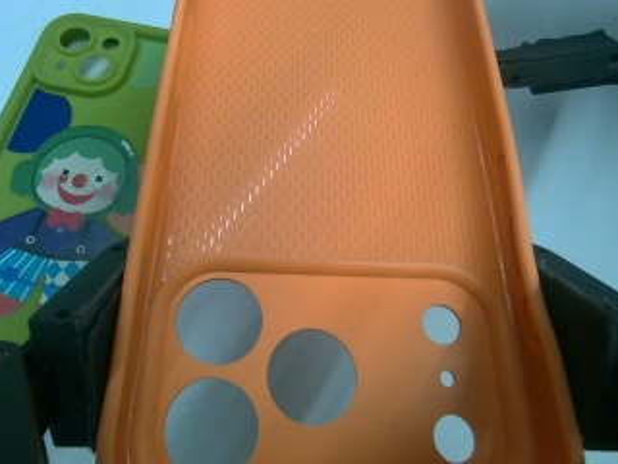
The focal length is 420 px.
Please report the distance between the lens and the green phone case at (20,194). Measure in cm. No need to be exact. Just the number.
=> 15
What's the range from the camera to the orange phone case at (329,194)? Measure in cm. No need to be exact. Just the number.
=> 8
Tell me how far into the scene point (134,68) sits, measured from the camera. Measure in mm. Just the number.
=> 171
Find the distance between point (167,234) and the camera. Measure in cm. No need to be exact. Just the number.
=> 8
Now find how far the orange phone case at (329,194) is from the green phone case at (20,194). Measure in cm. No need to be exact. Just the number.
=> 12
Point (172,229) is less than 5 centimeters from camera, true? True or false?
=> false
